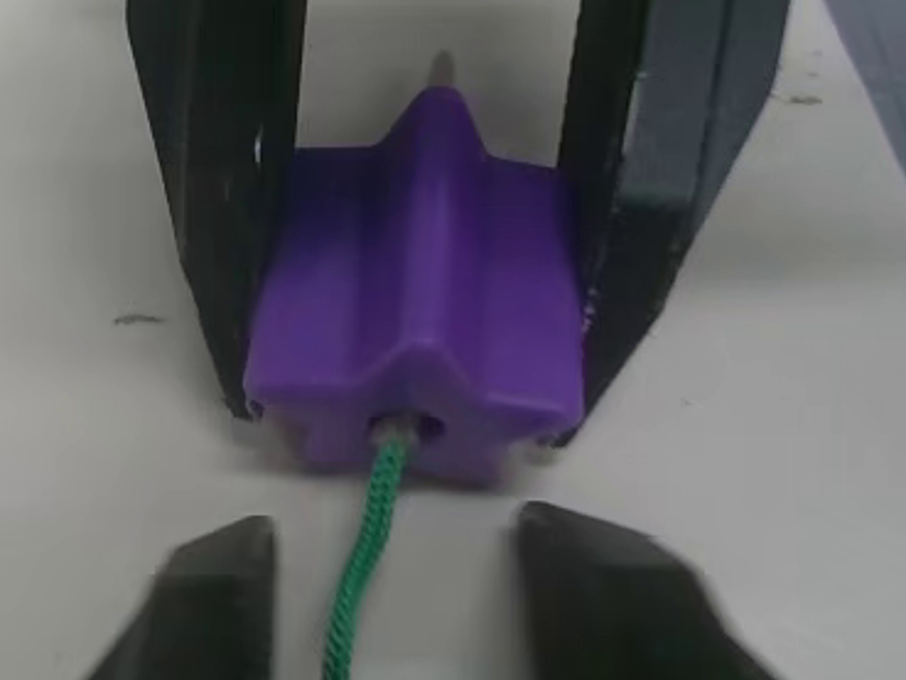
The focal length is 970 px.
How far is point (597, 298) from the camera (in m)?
0.093
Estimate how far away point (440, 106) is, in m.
0.096
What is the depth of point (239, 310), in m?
0.096
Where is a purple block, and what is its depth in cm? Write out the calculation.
Position in the image: (418, 295)
Edges: (273, 267), (579, 296)
Span in the image = √((579 − 273)² + (296 − 267)²) = 307 px
Real span ≈ 3.0 cm
Distance from the camera = focal length × real span ÷ span in the image = 970 × 3.0 ÷ 307 = 9.5 cm
